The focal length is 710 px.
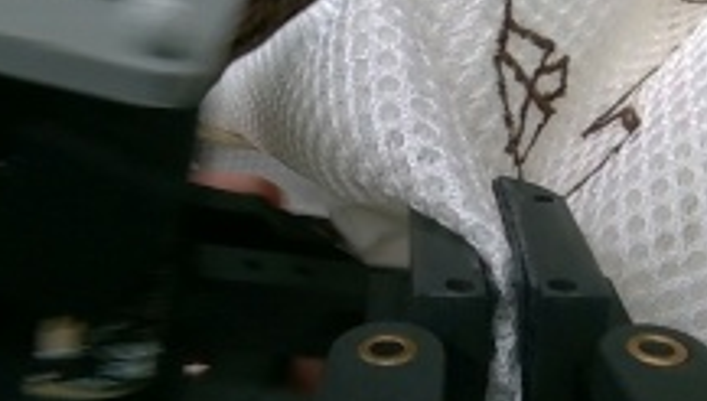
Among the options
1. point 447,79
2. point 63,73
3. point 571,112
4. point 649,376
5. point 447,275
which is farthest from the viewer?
point 571,112

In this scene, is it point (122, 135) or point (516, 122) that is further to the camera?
point (516, 122)

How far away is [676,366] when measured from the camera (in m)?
0.08

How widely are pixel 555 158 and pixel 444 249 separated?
0.199 feet

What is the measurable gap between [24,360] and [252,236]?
7.1 cm

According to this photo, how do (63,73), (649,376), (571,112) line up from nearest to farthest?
(63,73), (649,376), (571,112)

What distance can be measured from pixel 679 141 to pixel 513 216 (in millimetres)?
54

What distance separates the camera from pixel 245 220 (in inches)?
5.76

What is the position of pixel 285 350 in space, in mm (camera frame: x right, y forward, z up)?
(-13, 142, -30)

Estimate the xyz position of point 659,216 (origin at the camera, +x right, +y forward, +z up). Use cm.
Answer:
(6.4, 14.3, -0.3)

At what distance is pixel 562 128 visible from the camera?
155mm

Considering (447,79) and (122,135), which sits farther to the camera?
(447,79)

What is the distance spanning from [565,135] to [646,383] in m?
0.09

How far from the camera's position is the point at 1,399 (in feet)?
0.24

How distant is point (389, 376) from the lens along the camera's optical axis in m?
0.08

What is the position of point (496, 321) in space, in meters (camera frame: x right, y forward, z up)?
(0.021, 0.104, -0.018)

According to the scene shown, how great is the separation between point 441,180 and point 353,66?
28 millimetres

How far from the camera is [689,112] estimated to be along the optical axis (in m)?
0.14

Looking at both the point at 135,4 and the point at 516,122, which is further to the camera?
the point at 516,122

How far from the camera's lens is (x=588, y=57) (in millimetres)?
152

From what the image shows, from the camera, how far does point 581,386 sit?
0.297ft

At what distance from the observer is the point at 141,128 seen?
0.07 m

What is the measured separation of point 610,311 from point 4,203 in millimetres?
72
